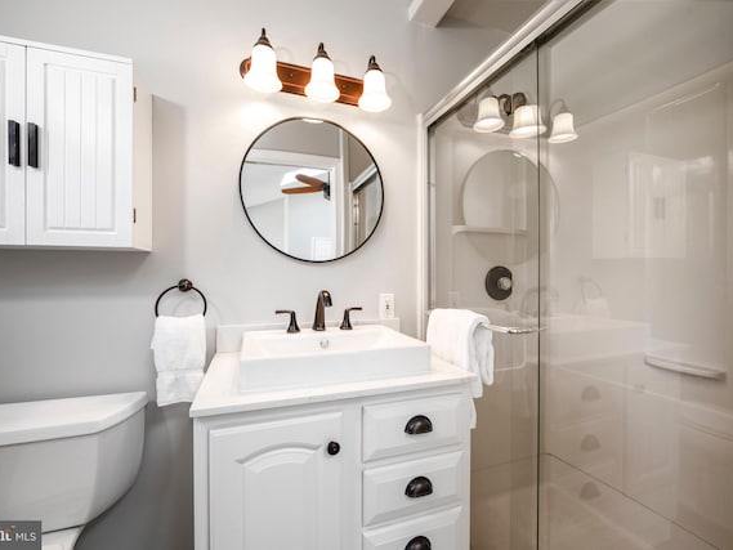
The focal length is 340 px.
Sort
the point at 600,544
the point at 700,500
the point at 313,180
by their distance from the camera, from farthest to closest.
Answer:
the point at 313,180, the point at 600,544, the point at 700,500

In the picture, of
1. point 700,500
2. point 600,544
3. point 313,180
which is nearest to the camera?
point 700,500

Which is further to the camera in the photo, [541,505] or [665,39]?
[541,505]

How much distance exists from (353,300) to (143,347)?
0.85 m

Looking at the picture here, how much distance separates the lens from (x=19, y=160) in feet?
3.29

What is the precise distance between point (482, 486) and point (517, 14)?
7.56 ft

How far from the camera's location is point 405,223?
1.66m

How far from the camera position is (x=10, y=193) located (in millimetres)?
1001

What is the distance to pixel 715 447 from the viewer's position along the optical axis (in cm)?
80

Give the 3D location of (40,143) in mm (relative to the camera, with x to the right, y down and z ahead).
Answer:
(-994, -400, 1027)

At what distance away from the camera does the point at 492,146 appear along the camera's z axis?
1.28 metres

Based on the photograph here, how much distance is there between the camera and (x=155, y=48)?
51.4 inches

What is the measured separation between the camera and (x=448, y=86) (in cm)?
176

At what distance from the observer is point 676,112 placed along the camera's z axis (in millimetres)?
839

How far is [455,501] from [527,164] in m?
1.13

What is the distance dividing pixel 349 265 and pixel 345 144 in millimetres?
549

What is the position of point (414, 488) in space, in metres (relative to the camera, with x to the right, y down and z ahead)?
(0.14, 0.64, 1.01)

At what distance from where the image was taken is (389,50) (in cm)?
163

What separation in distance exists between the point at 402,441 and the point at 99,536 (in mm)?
1195

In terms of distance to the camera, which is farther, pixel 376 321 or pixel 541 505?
pixel 376 321

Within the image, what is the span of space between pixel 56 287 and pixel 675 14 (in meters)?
2.01

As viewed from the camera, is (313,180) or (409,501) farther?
(313,180)

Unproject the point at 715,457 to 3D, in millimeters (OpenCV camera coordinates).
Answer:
(825, 433, 805)
